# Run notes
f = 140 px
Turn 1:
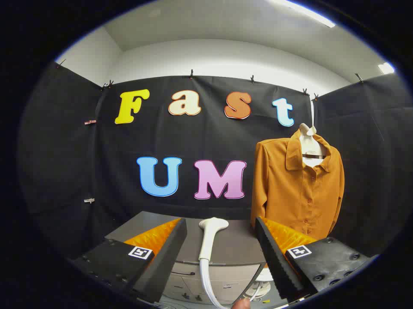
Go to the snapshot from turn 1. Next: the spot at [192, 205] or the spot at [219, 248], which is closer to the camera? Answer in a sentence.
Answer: In the comparison between the spot at [192, 205] and the spot at [219, 248], the closer to the camera is the spot at [219, 248].
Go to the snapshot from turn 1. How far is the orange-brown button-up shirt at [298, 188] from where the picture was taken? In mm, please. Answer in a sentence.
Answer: The photo places the orange-brown button-up shirt at [298, 188] at a depth of 401 mm.
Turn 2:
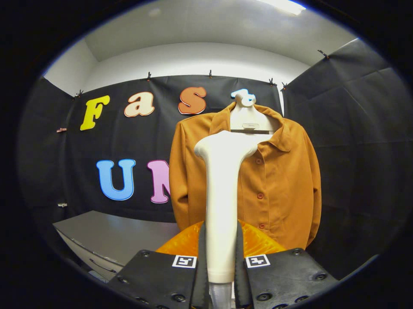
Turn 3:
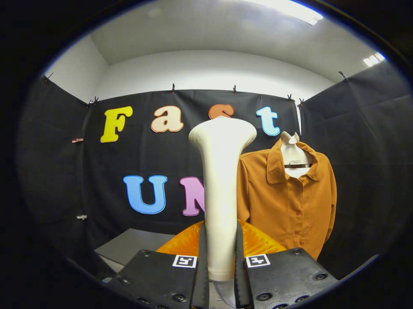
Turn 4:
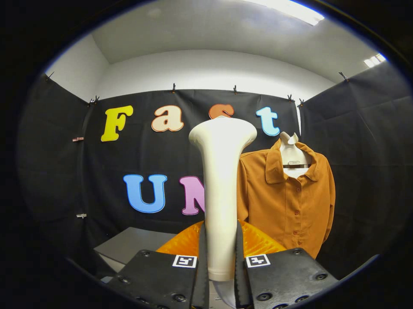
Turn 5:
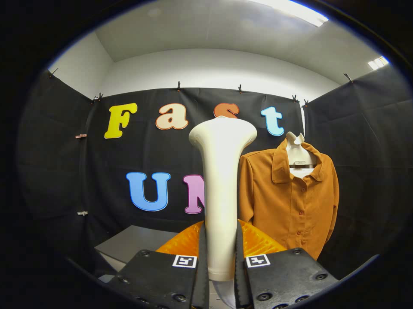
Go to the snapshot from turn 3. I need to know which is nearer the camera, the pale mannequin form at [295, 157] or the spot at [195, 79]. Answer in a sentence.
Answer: Comparing the pale mannequin form at [295, 157] with the spot at [195, 79], the nearer to the camera is the pale mannequin form at [295, 157].
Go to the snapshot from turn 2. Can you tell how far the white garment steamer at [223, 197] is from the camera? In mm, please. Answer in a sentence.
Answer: The white garment steamer at [223, 197] sits 121 mm from the camera.
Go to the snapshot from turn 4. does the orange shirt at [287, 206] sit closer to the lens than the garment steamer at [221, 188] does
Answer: No
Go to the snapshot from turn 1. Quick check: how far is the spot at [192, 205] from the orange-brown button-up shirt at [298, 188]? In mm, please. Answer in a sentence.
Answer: The actual distance between the spot at [192, 205] and the orange-brown button-up shirt at [298, 188] is close to 755 mm.
